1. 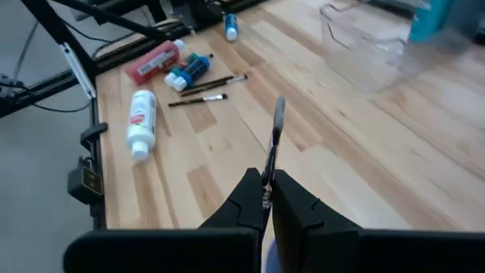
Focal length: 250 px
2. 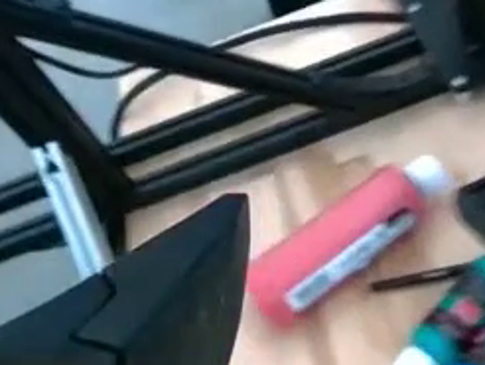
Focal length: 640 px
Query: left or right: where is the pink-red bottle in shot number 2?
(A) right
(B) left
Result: (A)
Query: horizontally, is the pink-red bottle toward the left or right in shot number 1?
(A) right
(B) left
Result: (B)
